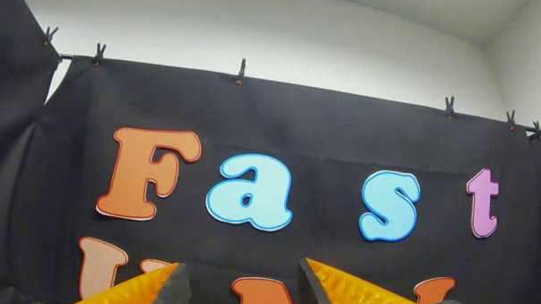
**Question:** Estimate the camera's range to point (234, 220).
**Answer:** about 56.2 centimetres

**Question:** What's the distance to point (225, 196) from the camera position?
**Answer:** about 57.5 centimetres

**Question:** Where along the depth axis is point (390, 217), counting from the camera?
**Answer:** about 57.0 centimetres

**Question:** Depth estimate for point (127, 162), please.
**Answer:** about 58.8 centimetres

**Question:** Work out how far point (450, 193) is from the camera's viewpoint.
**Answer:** about 59.5 centimetres

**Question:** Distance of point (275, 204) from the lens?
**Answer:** about 57.6 centimetres

